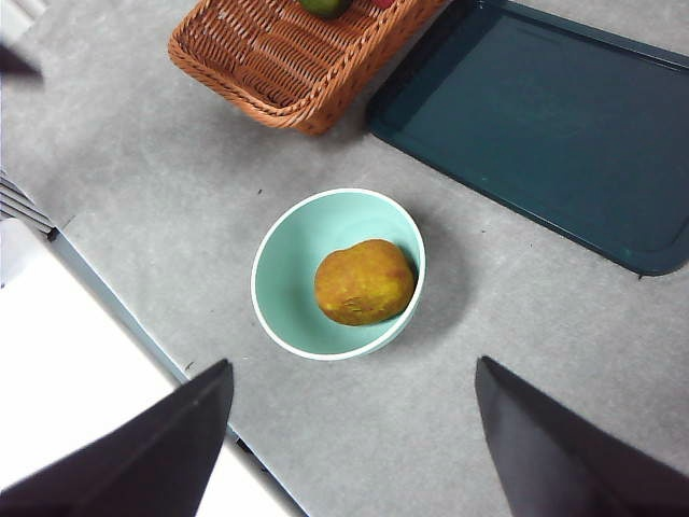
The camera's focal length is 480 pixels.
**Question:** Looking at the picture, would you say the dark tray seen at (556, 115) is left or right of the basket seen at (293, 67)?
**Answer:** right

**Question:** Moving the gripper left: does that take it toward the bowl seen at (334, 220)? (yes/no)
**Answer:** yes

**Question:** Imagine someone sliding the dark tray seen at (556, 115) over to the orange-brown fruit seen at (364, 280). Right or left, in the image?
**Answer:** left

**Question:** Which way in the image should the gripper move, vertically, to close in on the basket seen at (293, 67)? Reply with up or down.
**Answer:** up

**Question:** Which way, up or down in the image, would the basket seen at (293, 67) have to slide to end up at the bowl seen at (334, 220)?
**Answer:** down

